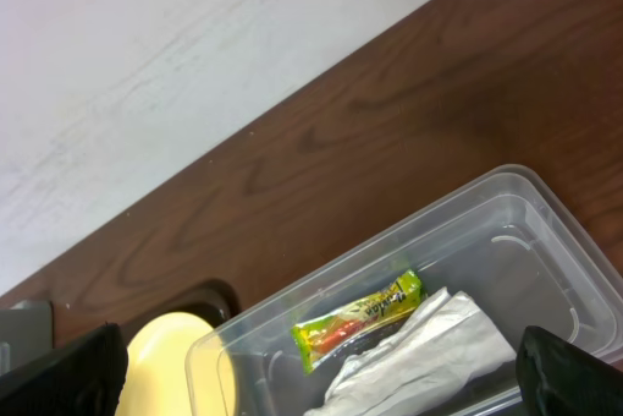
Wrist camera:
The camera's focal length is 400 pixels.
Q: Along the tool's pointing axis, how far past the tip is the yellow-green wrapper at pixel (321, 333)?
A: Approximately 0.214 m
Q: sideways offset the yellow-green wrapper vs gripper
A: 0.003 m right
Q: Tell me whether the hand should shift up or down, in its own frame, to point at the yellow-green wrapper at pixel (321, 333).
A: Down
